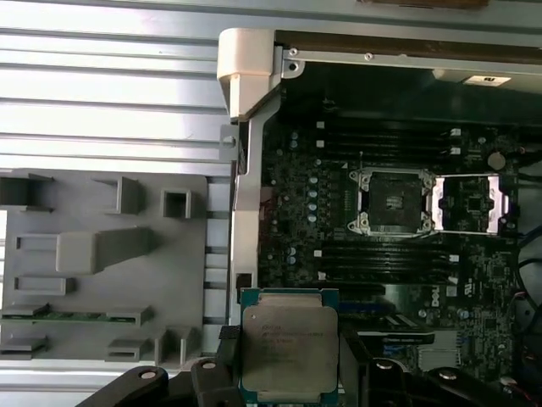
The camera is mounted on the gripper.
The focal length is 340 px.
Operator: Please give distance of the cpu near <290, 348> from the spot at <401, 108>. (in meters) Answer in JSON.
Robot: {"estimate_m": 0.281}
Operator: Please give distance of the spot at <517, 305> from the spot at <176, 78>. (in meters) Answer in JSON.
Robot: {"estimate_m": 0.465}
Operator: Please give distance of the spot at <531, 270> from the spot at <102, 175>. (in meters) Answer in JSON.
Robot: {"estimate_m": 0.503}
Operator: Please give distance of the spot at <529, 218> from the spot at <110, 77>. (in meters) Answer in JSON.
Robot: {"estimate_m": 0.514}
Operator: Distance to the spot at <110, 77> exceeds distance to the cpu near <290, 348> by how much in meters? Answer in JSON.
Robot: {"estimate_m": 0.234}
